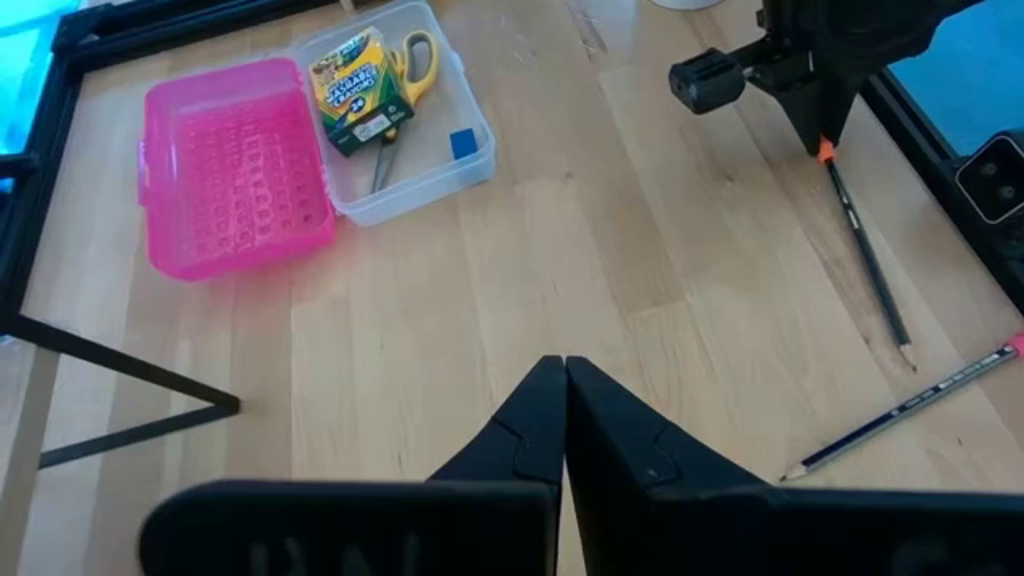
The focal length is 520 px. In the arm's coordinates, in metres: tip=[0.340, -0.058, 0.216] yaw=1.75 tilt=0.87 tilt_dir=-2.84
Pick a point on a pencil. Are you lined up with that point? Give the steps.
Pencil: at (866, 255)
Where the gripper would land if it went straight down: (591, 513)
Gap right in the picture ≈ 0.195 m
Gap up in the picture ≈ 0.155 m
Picture right, in the arm's axes = (cos(yaw), sin(yaw)) = (cos(1.75), sin(1.75)) = (-0.178, 0.984)
Picture up, in the arm's axes = (-sin(yaw), cos(yaw)) = (-0.984, -0.178)
Move = gap right · picture right + gap up · picture up = 0.195 · (-0.178, 0.984) + 0.155 · (-0.984, -0.178) = (-0.187, 0.164) m
Goal = tip + move = (0.340, -0.058) + (-0.187, 0.164) = (0.153, 0.106) m
Distance to move = √((-0.187)² + 0.164²) = 0.249 m
Lined up (within 0.02 m)? 0.249 ≥ 0.02, so no
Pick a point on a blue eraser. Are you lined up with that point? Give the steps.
Blue eraser: at (464, 144)
Where the gripper would land if it went straight down: (591, 513)
Gap right in the picture ≈ -0.085 m
Gap up in the picture ≈ 0.284 m
Picture right, in the arm's axes = (cos(yaw), sin(yaw)) = (cos(1.75), sin(1.75)) = (-0.178, 0.984)
Picture up, in the arm's axes = (-sin(yaw), cos(yaw)) = (-0.984, -0.178)
Move = gap right · picture right + gap up · picture up = -0.085 · (-0.178, 0.984) + 0.284 · (-0.984, -0.178) = (-0.264, -0.134) m
Goal = tip + move = (0.340, -0.058) + (-0.264, -0.134) = (0.076, -0.192) m
Distance to move = √((-0.264)² + (-0.134)²) = 0.296 m
Lined up (within 0.02 m)? 0.296 ≥ 0.02, so no
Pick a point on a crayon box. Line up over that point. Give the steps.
Crayon box: at (356, 93)
Where the gripper would land if it went straight down: (591, 513)
Gap right in the picture ≈ -0.173 m
Gap up in the picture ≈ 0.324 m
Picture right, in the arm's axes = (cos(yaw), sin(yaw)) = (cos(1.75), sin(1.75)) = (-0.178, 0.984)
Picture up, in the arm's axes = (-sin(yaw), cos(yaw)) = (-0.984, -0.178)
Move = gap right · picture right + gap up · picture up = -0.173 · (-0.178, 0.984) + 0.324 · (-0.984, -0.178) = (-0.288, -0.228) m
Goal = tip + move = (0.340, -0.058) + (-0.288, -0.228) = (0.052, -0.286) m
Distance to move = √((-0.288)² + (-0.228)²) = 0.367 m
Lined up before the move (within 0.02 m)? 0.367 ≥ 0.02, so no
